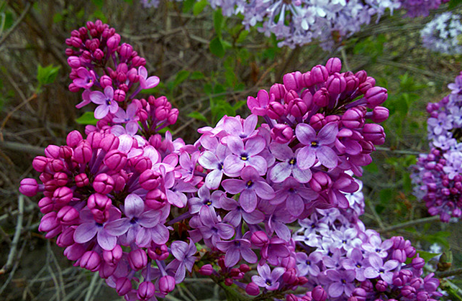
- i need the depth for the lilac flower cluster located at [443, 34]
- ~0.362 m
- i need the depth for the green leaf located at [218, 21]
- ~0.293 m
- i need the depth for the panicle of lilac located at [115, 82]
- ~0.194 m
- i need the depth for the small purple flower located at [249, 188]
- ~0.158 m
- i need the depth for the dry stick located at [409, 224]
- ~0.312 m
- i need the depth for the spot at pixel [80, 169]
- ~0.157 m
